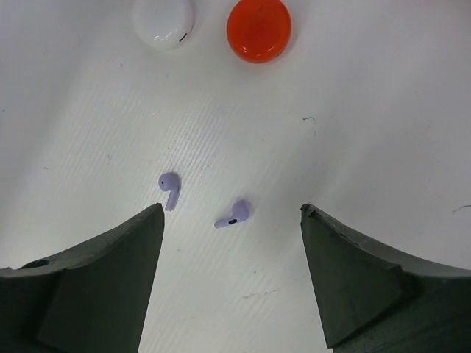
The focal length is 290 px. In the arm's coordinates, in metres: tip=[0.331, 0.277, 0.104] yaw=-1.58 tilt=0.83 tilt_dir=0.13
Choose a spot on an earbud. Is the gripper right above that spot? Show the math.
Earbud: pixel (169, 180)
Spot straight below the gripper: (249, 190)
Gap right in the picture: about -0.066 m
Gap up in the picture: about 0.008 m
Picture right, in the arm's axes = (cos(yaw), sin(yaw)) = (cos(-1.58), sin(-1.58)) = (-0.009, -1.000)
Picture up, in the arm's axes = (-sin(yaw), cos(yaw)) = (1.000, -0.009)
Move = gap right * picture right + gap up * picture up = -0.066 * (-0.009, -1.000) + 0.008 * (1.000, -0.009) = (0.009, 0.066) m
Goal = tip + move = (0.331, 0.277) + (0.009, 0.066) = (0.340, 0.343) m
Length of the move = sqrt(0.009^2 + 0.066^2) = 0.067 m
Lined up (within 0.02 m)? 0.067 >= 0.02, so no
